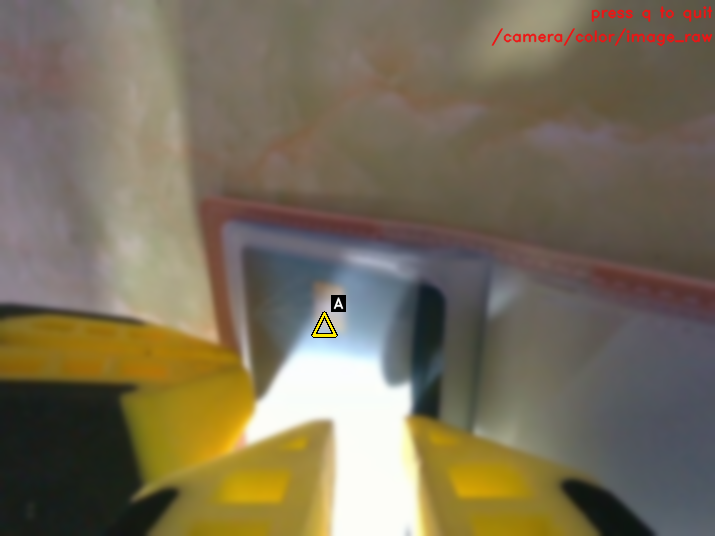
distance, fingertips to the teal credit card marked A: 3.0 cm.
